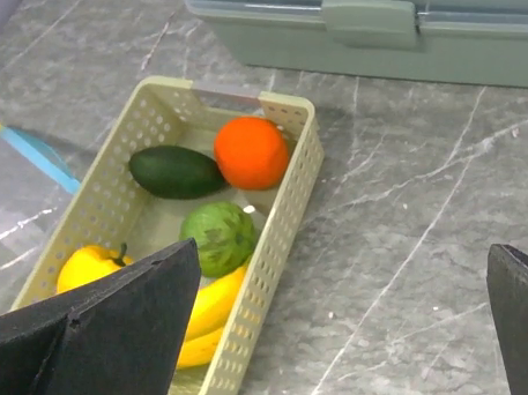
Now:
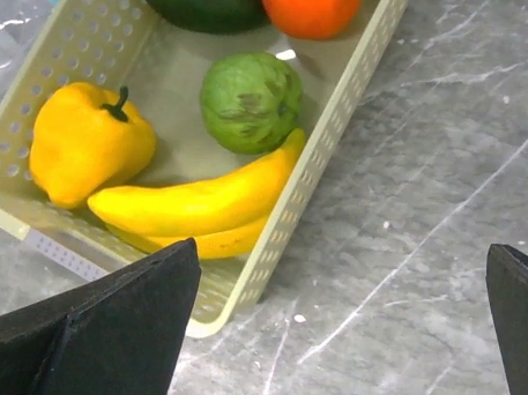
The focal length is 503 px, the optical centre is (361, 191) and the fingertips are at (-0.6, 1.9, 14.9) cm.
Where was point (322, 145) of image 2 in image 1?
[270, 257]
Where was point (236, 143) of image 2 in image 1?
[206, 268]
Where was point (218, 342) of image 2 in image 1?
out of view
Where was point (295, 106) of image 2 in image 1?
[249, 236]
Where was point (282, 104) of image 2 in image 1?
[238, 234]
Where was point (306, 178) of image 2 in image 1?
[261, 284]
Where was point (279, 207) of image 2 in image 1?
[238, 301]
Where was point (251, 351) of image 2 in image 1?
out of view
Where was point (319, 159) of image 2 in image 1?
[271, 271]
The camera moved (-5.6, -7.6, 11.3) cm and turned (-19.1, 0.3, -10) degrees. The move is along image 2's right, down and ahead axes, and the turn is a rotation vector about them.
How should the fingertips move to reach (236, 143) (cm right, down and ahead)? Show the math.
In image 1: (206, 268)
Lens distortion: small
Corrected for the turn = (206, 268) rotated by (19.1, -0.3, 10) degrees = (205, 70)
Parallax in y = 70 - 143 = -73 px
Pixels from centre = 70 - 191 = -121 px
Depth = (focal length * move down - pixels from centre * move ahead) / parallax = (503 * (-7.6) - (-121) * 11.3) / (-73) = (-3822.8 - (-1367.3)) / (-73) = -2455.5 / (-73) = 33.6 cm
Right of the camera = (x - centre x) * depth / focal length = (236 - 361) * 33.6 / 503 = -8.3 cm
Down from the camera = (y - centre y) * depth / focal length = (143 - 191) * 33.6 / 503 = -3.2 cm
Offset = (right, down, depth) - fingertips = (-8.3, -3.2, 33.6) - (-0.6, 1.9, 14.9) = (-7.7, -5.1, 18.7) cm
Is that point where the fingertips would close? no
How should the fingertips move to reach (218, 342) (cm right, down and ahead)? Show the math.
In image 1: out of view, so can't triangulate
Depth by eye ≈ 37.9 cm
Right of the camera = (x - centre x) * depth / focal length = (218 - 361) * 37.9 / 503 = -10.8 cm
Down from the camera = (y - centre y) * depth / focal length = (342 - 191) * 37.9 / 503 = 11.4 cm
Offset = (right, down, depth) - fingertips = (-10.8, 11.4, 37.9) - (-0.6, 1.9, 14.9) = (-10.2, 9.5, 23.0) cm
Is that point where the fingertips would close? no
